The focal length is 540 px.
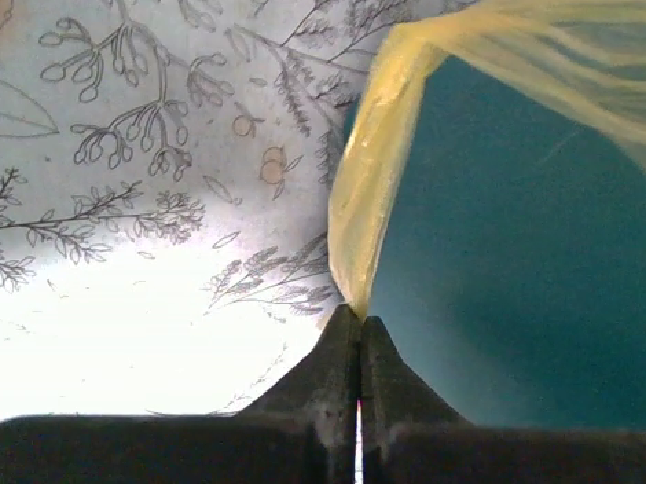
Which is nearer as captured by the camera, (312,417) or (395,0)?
(312,417)

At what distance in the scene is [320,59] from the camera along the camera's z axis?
202 mm

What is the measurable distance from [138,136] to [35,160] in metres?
0.029

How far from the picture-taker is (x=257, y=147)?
0.197m

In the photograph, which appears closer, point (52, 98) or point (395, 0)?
point (52, 98)

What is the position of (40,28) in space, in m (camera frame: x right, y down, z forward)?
(-0.075, -0.057, 0.150)

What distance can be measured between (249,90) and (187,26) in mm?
28

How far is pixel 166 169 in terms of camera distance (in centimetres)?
18.0

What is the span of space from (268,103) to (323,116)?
0.081 ft

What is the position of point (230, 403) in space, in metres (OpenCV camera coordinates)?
(-0.038, 0.066, 0.219)

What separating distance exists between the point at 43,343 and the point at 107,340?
0.019 metres

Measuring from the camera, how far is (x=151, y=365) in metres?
0.195

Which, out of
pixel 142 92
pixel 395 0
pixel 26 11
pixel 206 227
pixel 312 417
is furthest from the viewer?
pixel 395 0

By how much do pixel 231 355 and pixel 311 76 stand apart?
112 mm

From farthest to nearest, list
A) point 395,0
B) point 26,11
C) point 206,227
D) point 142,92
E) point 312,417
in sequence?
point 395,0
point 206,227
point 142,92
point 26,11
point 312,417

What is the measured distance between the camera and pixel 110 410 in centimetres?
19.0

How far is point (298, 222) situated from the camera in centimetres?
21.6

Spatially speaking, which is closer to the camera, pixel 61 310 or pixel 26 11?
pixel 26 11

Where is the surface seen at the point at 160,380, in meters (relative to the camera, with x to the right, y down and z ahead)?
(-0.059, 0.051, 0.198)

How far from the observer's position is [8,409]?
17.1 centimetres

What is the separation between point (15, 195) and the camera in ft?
0.516

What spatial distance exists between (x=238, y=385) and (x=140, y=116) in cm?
11.1

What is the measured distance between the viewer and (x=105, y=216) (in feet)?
0.566
